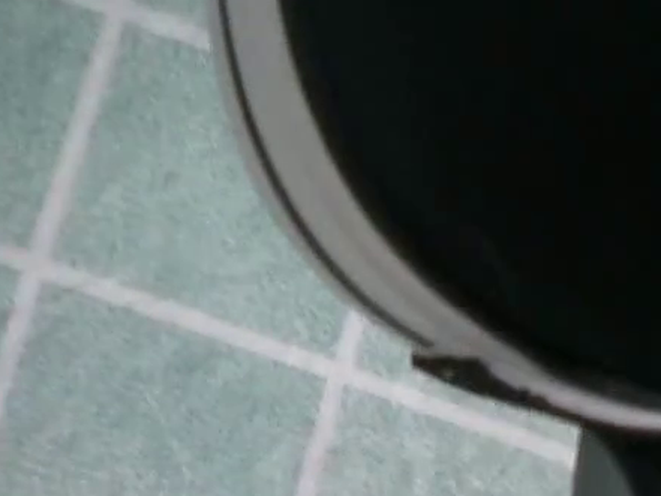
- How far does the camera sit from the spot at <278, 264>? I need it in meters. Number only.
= 0.204
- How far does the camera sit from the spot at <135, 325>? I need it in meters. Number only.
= 0.199
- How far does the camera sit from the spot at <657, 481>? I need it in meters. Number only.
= 0.109
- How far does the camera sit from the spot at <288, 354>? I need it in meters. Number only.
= 0.205
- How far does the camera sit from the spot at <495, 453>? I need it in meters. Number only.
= 0.213
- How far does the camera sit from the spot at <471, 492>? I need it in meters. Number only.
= 0.212
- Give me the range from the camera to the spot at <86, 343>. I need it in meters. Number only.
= 0.198
